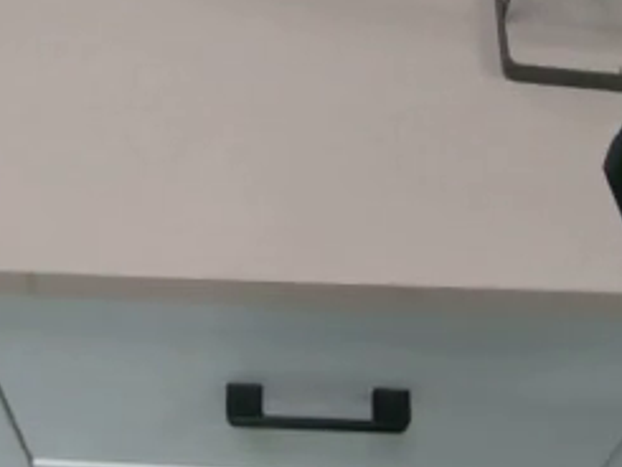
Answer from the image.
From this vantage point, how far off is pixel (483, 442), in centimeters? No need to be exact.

Approx. 50 centimeters.

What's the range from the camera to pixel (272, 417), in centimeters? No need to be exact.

Approx. 46 centimeters.

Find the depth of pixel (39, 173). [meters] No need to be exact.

Approx. 0.38 meters.

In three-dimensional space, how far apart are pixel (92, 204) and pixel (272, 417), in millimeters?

Approx. 161 millimeters.

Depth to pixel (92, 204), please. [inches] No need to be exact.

Approx. 15 inches.

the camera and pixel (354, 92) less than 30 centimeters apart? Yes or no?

No.

